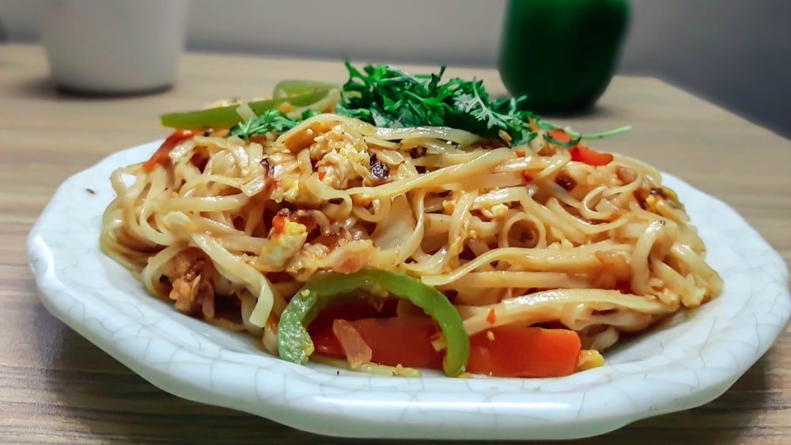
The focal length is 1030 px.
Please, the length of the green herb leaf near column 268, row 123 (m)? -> Approximately 0.031 metres.
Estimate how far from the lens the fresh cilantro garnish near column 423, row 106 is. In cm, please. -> Approximately 33.6 centimetres.
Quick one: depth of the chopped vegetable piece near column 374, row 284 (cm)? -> Approximately 29.9 centimetres.
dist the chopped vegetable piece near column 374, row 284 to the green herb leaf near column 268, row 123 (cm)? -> Approximately 7.4 centimetres.
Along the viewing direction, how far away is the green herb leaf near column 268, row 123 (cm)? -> Approximately 33.9 centimetres.
